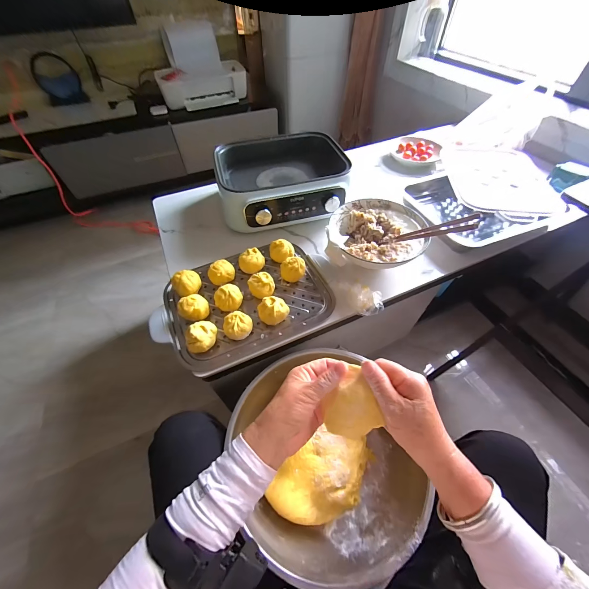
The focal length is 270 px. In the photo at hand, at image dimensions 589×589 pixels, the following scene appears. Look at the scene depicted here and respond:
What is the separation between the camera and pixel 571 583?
0.214 metres

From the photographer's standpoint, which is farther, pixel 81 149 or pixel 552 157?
pixel 81 149

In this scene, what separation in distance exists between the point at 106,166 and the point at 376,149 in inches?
51.19

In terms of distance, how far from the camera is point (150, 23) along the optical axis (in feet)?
4.052

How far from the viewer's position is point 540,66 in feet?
2.994

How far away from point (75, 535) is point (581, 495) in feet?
4.398

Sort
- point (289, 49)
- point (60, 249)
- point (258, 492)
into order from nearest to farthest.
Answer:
point (258, 492)
point (289, 49)
point (60, 249)

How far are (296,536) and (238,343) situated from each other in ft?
1.041

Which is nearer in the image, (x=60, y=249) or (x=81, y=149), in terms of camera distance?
(x=81, y=149)

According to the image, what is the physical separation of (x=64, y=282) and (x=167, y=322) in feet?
2.857

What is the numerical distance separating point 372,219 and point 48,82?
1670 mm

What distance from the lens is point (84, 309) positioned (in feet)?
3.565

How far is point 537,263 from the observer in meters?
0.897

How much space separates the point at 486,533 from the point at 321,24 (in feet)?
5.650

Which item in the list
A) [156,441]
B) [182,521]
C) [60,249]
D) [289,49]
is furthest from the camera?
[60,249]

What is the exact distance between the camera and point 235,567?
0.834 feet

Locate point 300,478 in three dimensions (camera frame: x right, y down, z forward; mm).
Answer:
(9, 289, 418)

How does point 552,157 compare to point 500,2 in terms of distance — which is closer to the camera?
point 552,157

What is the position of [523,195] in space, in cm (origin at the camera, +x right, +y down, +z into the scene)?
(56.9, -24.6, 65.9)

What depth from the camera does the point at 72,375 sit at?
82.5cm

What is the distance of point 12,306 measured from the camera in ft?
3.714

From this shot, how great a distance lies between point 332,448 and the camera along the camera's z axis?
445 millimetres

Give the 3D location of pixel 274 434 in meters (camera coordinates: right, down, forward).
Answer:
(-0.021, 0.150, 0.285)
